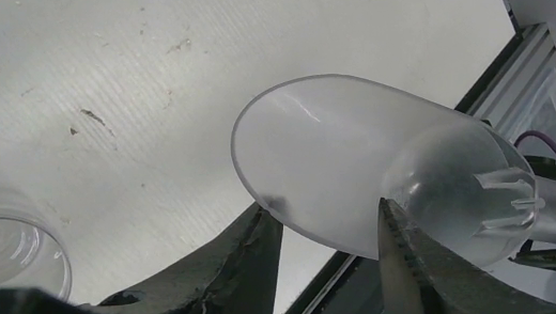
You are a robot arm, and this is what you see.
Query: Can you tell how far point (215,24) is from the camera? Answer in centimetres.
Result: 37.5 cm
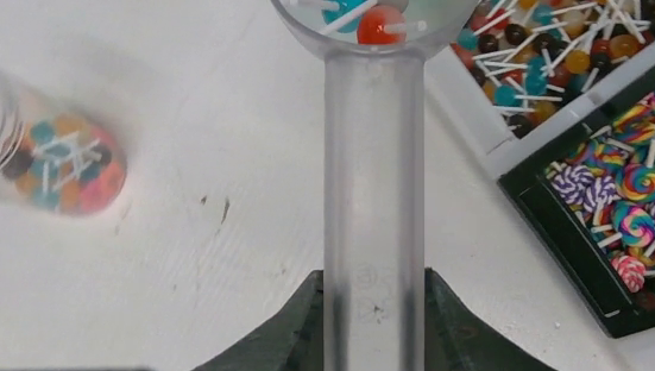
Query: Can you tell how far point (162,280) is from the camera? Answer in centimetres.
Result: 34.7 cm
